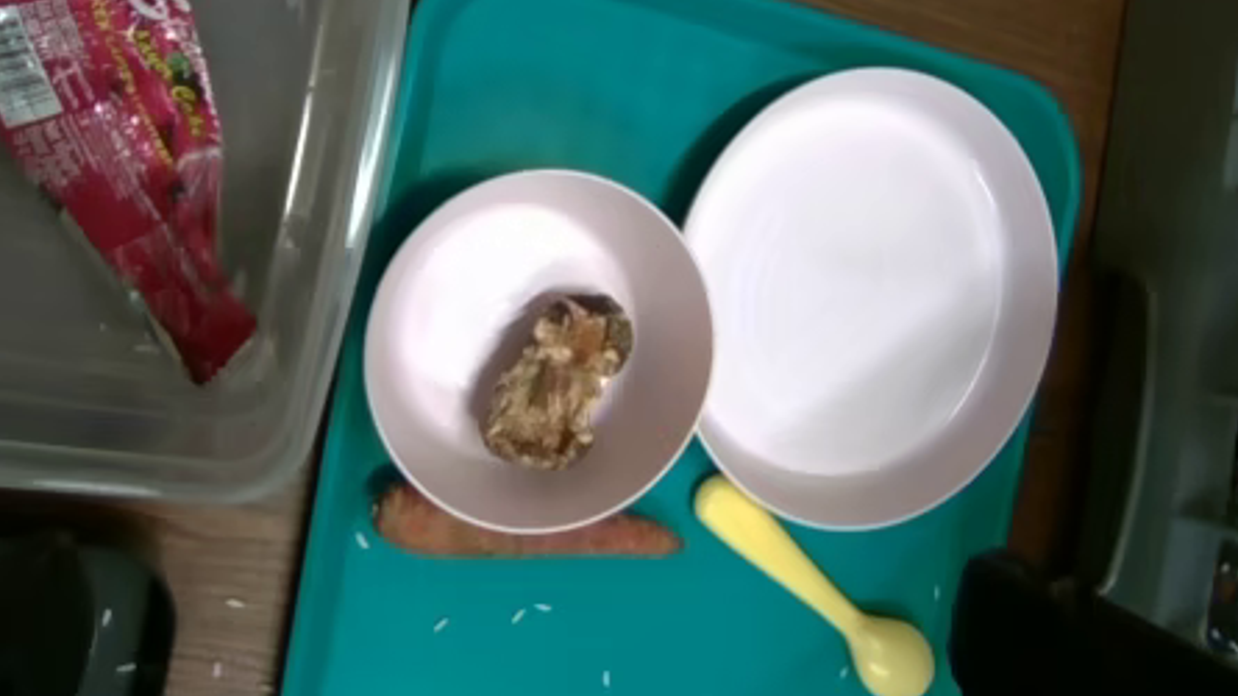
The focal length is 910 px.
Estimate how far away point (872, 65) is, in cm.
37.2
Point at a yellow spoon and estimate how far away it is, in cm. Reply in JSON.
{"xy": [808, 588], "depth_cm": 38.1}
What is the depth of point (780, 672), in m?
0.388
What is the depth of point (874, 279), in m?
0.384
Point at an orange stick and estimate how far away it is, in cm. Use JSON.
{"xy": [524, 544], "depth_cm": 32.4}
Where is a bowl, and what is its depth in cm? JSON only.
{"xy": [471, 288], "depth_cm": 31.8}
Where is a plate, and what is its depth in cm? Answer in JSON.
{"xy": [872, 288], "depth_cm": 38.4}
